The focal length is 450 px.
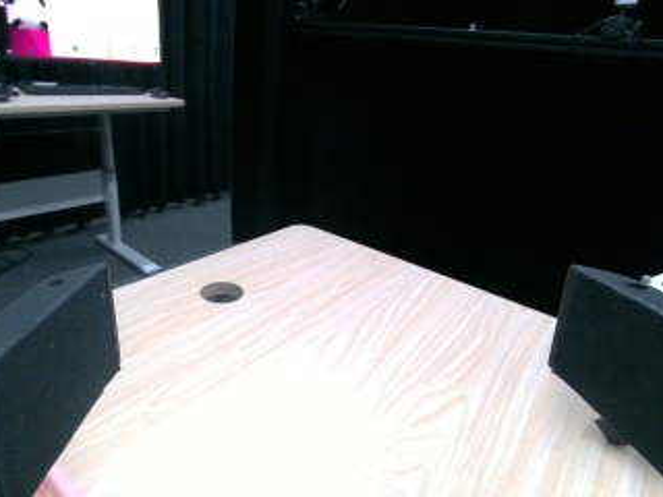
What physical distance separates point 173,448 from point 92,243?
7.013 ft

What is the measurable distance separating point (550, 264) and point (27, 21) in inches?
77.05

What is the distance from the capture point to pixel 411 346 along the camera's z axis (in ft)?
1.53

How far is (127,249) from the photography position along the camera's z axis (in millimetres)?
2057

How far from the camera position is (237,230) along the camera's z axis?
74.14 inches

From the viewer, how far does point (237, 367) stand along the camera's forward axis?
40.2 cm

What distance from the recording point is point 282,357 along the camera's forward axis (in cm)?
42.5

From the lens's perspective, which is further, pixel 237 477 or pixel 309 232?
pixel 309 232

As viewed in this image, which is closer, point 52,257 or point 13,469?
point 13,469

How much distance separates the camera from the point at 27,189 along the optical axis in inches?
69.52

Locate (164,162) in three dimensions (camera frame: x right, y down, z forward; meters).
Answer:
(-0.968, -0.498, 2.531)

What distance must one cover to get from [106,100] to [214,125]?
3.843 feet

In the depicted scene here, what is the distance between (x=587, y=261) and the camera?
124.4 cm

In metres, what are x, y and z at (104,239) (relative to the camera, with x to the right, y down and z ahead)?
(-1.135, -0.047, 2.156)

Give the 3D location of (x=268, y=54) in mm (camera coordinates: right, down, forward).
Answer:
(-229, -696, 1599)

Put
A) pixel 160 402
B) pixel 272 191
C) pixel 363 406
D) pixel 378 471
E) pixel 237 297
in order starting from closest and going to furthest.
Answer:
1. pixel 378 471
2. pixel 160 402
3. pixel 363 406
4. pixel 237 297
5. pixel 272 191

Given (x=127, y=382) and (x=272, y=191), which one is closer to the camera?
(x=127, y=382)

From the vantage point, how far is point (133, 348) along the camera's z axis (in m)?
0.41

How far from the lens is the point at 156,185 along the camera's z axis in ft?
8.34

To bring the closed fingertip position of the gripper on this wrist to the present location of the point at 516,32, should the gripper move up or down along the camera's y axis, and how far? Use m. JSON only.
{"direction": "up", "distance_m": 0.558}

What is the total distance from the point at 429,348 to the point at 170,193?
247.2 cm

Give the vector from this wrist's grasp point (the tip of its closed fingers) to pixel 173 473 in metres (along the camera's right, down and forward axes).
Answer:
(-0.108, 0.145, 0.182)

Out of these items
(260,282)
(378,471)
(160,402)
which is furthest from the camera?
(260,282)

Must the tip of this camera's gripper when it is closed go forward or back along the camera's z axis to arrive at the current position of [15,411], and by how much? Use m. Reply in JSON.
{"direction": "back", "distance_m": 0.056}

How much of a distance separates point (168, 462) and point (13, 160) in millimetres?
2028

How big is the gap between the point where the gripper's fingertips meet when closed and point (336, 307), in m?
0.41

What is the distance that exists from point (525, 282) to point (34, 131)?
199.2 centimetres
